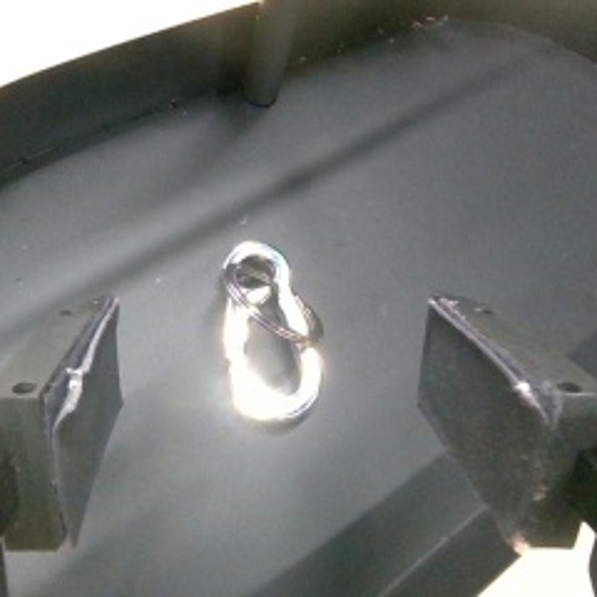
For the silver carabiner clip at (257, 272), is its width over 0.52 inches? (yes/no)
Yes
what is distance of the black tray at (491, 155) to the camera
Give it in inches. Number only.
7.6
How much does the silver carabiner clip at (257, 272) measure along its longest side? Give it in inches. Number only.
2.0
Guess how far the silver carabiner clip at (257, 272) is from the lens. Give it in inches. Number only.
6.1
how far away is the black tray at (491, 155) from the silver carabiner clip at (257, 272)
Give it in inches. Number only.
4.1
